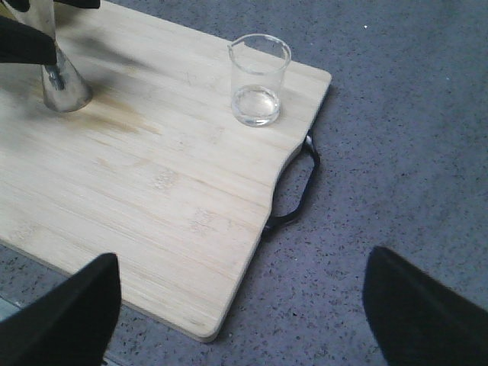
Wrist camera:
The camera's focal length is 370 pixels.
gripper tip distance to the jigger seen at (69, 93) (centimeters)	26.5
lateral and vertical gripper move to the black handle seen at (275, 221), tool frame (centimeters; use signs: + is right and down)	(2.3, 5.9)
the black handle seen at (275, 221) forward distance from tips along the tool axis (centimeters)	14.8
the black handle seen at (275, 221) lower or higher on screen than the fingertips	higher
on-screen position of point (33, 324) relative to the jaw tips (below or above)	below
